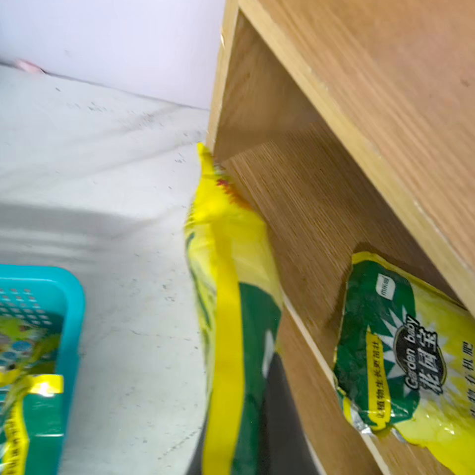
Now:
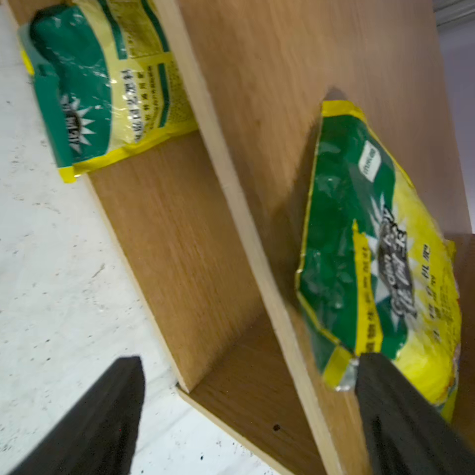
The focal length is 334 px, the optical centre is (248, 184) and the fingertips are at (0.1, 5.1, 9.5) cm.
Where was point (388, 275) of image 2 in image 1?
[409, 362]
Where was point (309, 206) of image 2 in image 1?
[342, 320]
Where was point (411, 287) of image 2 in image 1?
[442, 374]
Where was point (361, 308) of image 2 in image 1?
[371, 379]
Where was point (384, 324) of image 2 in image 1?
[393, 390]
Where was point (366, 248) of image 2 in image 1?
[377, 342]
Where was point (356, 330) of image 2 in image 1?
[368, 393]
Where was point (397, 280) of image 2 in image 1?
[421, 367]
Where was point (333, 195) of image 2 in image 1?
[355, 312]
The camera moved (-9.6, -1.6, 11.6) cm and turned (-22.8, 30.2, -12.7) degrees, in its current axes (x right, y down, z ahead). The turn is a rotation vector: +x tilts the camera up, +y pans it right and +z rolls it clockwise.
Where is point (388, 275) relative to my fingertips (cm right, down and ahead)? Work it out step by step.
In image 1: (409, 362)
Lens distortion: small
Without the rotation = (409, 362) rotated by (22.8, -30.2, 12.7) degrees = (193, 214)
Shift in x = 193 − 388 = -195 px
Pixels from centre = 193 − 248 = -55 px
Depth = (focal length × move right − pixels from centre × move ahead) / shift = (334 × (-9.6) − (-55) × 11.6) / (-195) = (-3206.4 − (-638)) / (-195) = -2568.4 / (-195) = 13.2 cm
Right of the camera ≈ 5.6 cm
Down from the camera ≈ 3.4 cm
From the fingertips = (right, down, depth) − fingertips = (5.6, 3.4, 13.2) − (0.1, 5.1, 9.5) = (5.5, -1.7, 3.7) cm
Between the fingers? no
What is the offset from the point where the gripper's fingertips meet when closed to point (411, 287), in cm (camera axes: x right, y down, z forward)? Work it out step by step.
In image 1: (442, 374)
Lens distortion: small
Without the rotation = (442, 374) rotated by (22.8, -30.2, 12.7) degrees = (215, 223)
Shift in x = 215 − 411 = -196 px
Pixels from centre = 215 − 248 = -33 px
Depth = (focal length × move right − pixels from centre × move ahead) / shift = (334 × (-9.6) − (-33) × 11.6) / (-196) = (-3206.4 − (-382.8)) / (-196) = -2823.6 / (-196) = 14.4 cm
Right of the camera ≈ 7.1 cm
Down from the camera ≈ 4.2 cm
From the fingertips = (right, down, depth) − fingertips = (7.1, 4.2, 14.4) − (0.1, 5.1, 9.5) = (7.0, -0.9, 4.9) cm
Between the fingers? no
